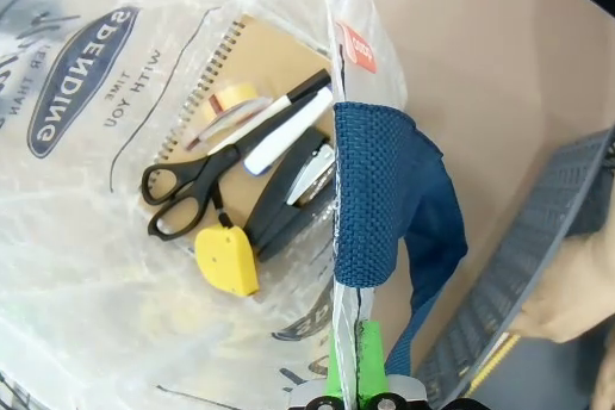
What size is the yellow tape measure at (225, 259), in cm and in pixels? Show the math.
Actual size ≈ 5.8 cm
Opposite edges: (221, 226), (230, 292)
Size in the image = √((230 − 221)² + (292 − 226)²) = 67 px
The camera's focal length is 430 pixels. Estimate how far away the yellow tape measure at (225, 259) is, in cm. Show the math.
Distance from the camera = focal length × actual size / size in the image = 430 × 5.8 / 67 = 37.2 cm
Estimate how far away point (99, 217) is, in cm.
42.1
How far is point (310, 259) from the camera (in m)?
0.39
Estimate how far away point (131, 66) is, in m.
0.39
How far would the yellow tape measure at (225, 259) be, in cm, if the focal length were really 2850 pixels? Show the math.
Distance from the camera = focal length × actual size / size in the image = 2850 × 5.8 / 67 = 246.7 cm
